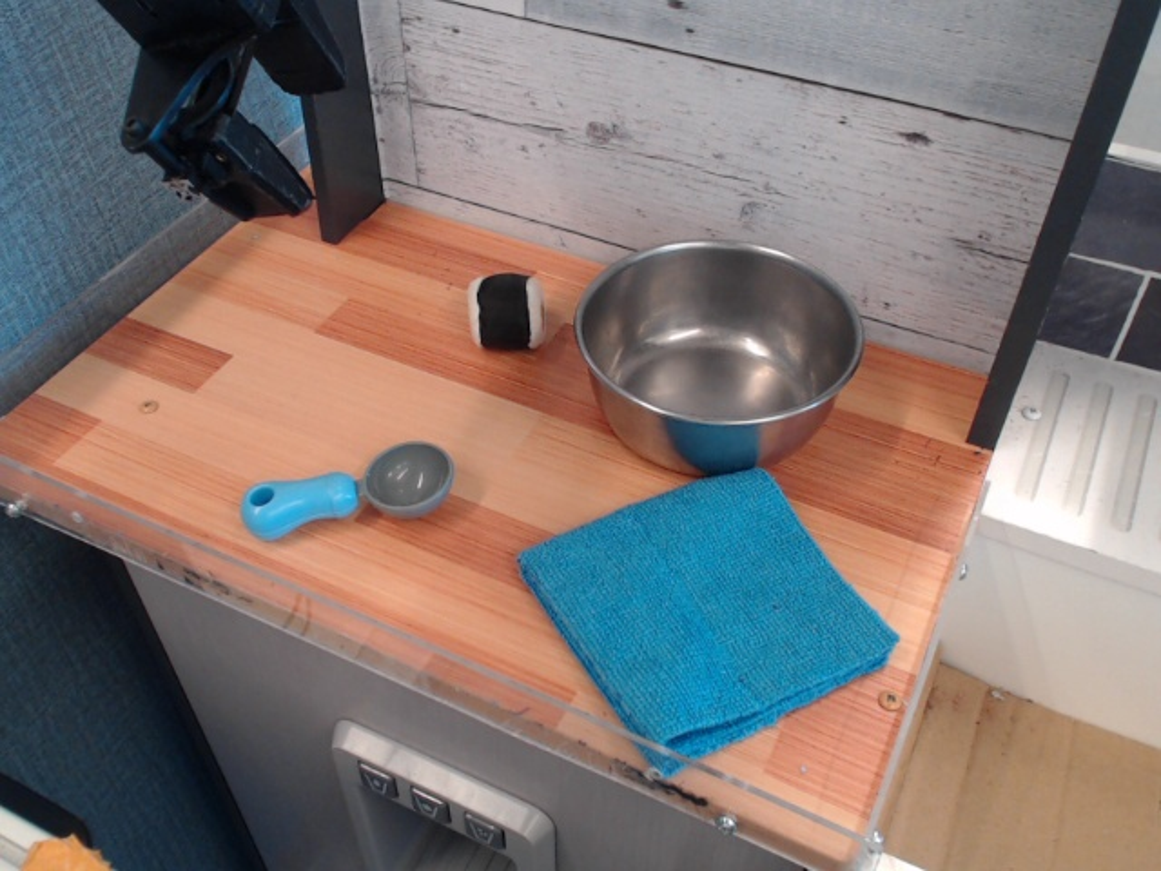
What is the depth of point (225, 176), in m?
0.345
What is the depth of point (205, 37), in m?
0.324
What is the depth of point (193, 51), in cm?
32.4
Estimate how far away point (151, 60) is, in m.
0.329
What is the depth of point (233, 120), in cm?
33.4
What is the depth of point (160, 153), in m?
0.323
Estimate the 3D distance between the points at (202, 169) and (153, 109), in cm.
2.2
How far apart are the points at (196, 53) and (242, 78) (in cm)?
3.1
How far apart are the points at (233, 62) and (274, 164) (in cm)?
3.4
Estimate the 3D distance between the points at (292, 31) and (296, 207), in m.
0.062
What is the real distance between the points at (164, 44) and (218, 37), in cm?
2.0
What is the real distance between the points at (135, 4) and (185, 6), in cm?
1.5
